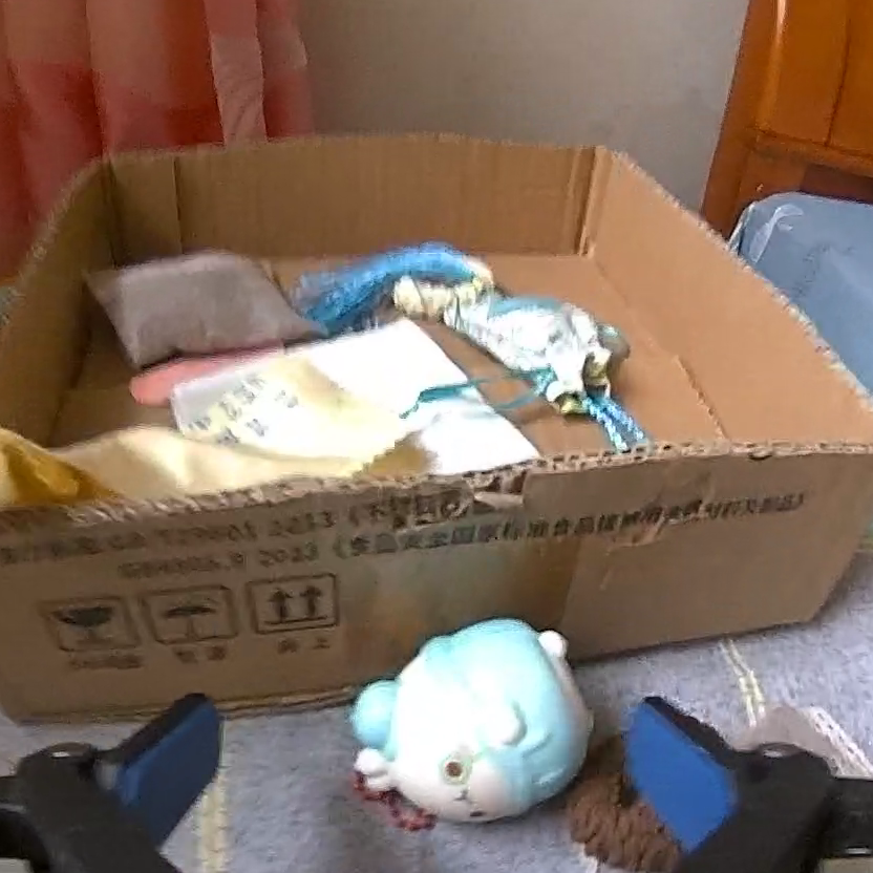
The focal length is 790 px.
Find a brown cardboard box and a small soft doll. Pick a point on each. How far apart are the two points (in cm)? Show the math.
Brown cardboard box: pixel (299, 592), depth ≈ 17.1 cm
Small soft doll: pixel (486, 724), depth ≈ 15.9 cm
Gap across the image ≈ 4.8 cm
Depth gap = 17.1 - 15.9 = 1.2 cm
Straight-line distance = √(gap across the image² + depth gap²) = √(4.8² + 1.2²) = 4.9 cm
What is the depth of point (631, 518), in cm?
17.5
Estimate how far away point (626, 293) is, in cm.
34.9
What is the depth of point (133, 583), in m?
0.16
